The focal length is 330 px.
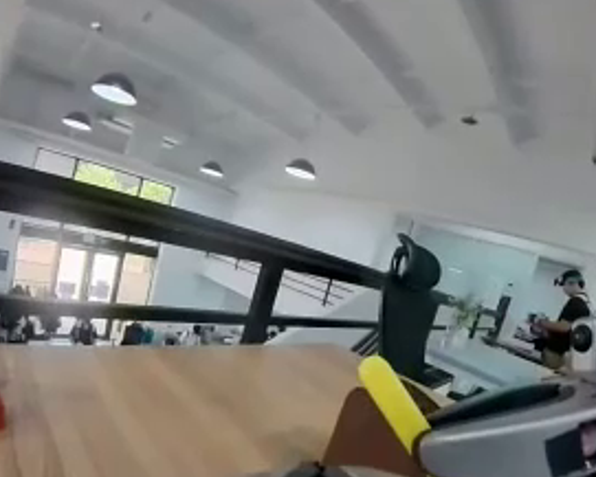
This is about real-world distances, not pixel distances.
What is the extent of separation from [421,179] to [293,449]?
562.2 centimetres

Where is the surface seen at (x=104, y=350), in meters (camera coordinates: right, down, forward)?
(-0.326, 0.177, 0.488)

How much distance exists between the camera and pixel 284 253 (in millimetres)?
927

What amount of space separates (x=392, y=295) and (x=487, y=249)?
4.749 meters

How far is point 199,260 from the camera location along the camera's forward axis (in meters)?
8.115

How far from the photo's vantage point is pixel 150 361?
1.652 ft

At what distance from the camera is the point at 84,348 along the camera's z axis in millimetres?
471

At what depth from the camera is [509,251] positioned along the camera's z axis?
465.1 cm

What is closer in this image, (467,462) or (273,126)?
(467,462)

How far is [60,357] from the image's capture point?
1.374 ft

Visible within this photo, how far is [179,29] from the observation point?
4354mm

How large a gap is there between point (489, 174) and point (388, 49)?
236.5cm

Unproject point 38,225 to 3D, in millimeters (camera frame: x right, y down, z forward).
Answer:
(-5445, -464, 6084)

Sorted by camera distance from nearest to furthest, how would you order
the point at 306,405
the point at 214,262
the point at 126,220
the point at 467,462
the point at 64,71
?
the point at 467,462 < the point at 306,405 < the point at 126,220 < the point at 64,71 < the point at 214,262

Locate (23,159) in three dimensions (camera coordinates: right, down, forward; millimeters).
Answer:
(-5377, -1759, 5571)

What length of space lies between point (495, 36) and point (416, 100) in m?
1.891

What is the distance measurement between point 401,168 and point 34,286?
25.358 feet

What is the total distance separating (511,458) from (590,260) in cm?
531.8

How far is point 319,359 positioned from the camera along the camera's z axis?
78.5 cm

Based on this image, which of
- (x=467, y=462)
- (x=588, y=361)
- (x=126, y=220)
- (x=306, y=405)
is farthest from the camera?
(x=126, y=220)

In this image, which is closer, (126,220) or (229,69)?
(126,220)

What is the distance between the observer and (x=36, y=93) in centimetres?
532.2

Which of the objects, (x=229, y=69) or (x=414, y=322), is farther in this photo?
(x=229, y=69)
